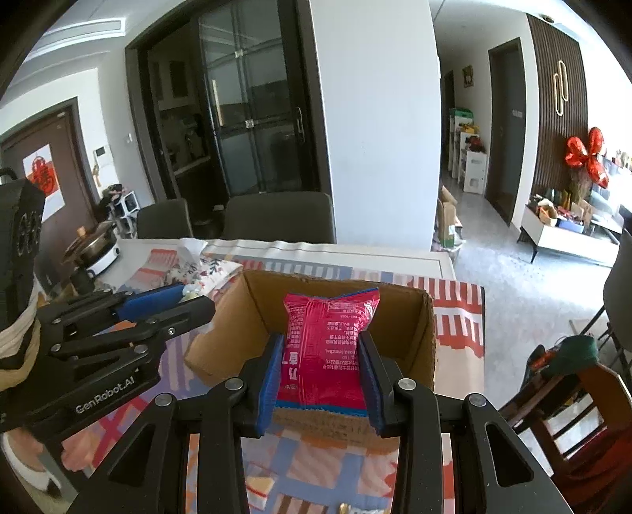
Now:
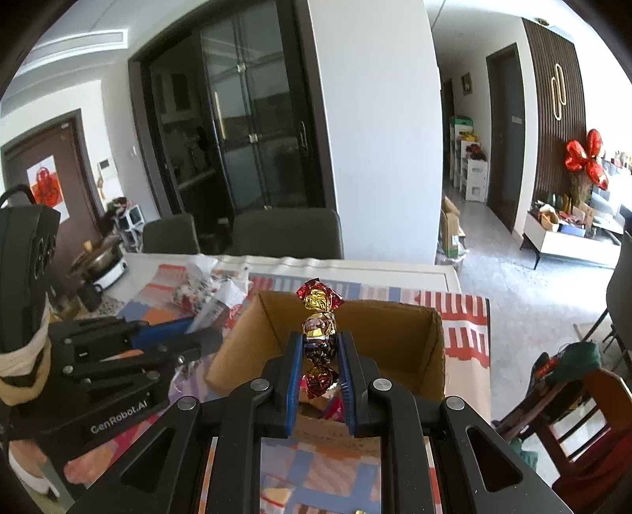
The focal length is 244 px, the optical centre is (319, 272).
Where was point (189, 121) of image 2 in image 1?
[186, 108]
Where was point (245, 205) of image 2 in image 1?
[241, 191]
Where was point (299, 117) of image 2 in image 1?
[296, 103]
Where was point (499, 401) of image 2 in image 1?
[492, 394]
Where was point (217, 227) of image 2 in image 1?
[212, 214]
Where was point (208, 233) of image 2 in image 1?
[203, 220]
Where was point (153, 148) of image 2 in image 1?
[149, 135]
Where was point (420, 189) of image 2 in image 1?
[417, 177]
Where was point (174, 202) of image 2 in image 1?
[169, 188]
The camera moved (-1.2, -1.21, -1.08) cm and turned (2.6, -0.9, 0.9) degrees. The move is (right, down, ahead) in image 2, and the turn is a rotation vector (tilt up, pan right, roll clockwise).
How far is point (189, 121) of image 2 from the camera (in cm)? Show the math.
Match in image 1: (186, 108)
Lens distortion: too large to triangulate
Depth ≈ 217.3 cm
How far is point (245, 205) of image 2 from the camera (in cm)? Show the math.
Match in image 1: (241, 191)
Lens distortion: too large to triangulate
Depth ≈ 164.8 cm
